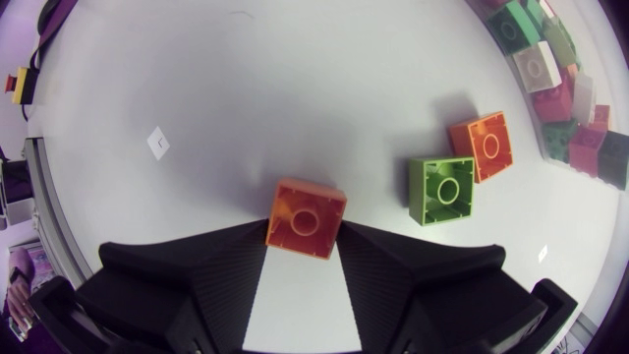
Q: Quick one: depth of the spot at [224, 105] (inches)? Leave out the unit.
A: 4.7
Q: How distant is the spot at [188, 26] from the spot at [220, 210] (inches)? Leave out the unit.
A: 5.0
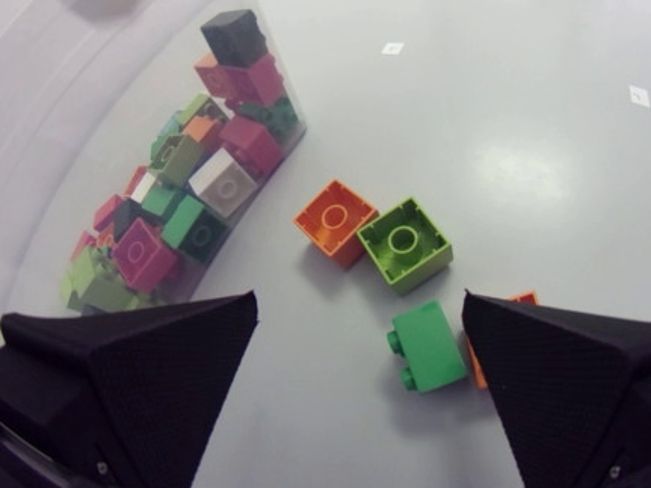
Q: Quick one: depth of the spot at [339, 419] (inches)? Leave out the unit.
A: 5.8
Q: How distant is the spot at [524, 305] from the spot at [613, 298] (inches)? Leave out the unit.
A: 3.4
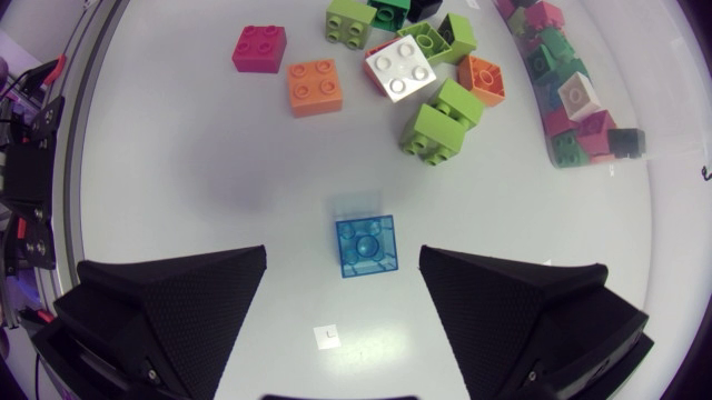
Q: Quick one: depth of the spot at [191, 310] (inches)? Leave out the unit.
A: 2.1
Q: How distant is the spot at [243, 195] from the spot at [191, 310] (inches)? Leave out the unit.
A: 4.3
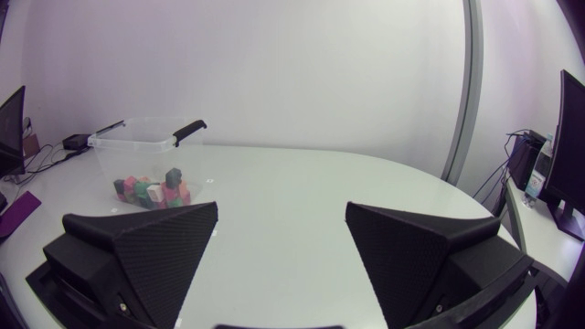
Q: Quick one: depth of the spot at [319, 270] (inches)? Leave out the unit.
A: 11.6
Q: How distant is the spot at [215, 185] from the spot at [319, 270] (inches)? Leave out the unit.
A: 13.8
